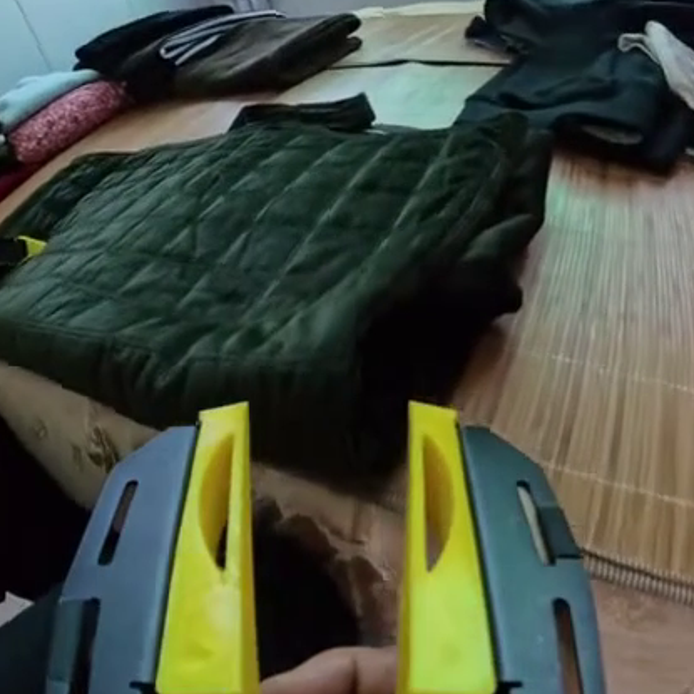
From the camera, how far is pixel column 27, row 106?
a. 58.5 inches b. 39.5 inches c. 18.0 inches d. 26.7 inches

b. 39.5 inches

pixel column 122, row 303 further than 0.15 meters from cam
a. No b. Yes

b. Yes

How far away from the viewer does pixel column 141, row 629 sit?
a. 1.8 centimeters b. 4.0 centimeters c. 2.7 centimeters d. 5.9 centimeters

d. 5.9 centimeters

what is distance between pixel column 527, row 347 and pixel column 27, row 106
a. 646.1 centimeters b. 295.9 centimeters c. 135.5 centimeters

c. 135.5 centimeters

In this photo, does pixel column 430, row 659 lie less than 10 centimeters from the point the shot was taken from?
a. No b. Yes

b. Yes

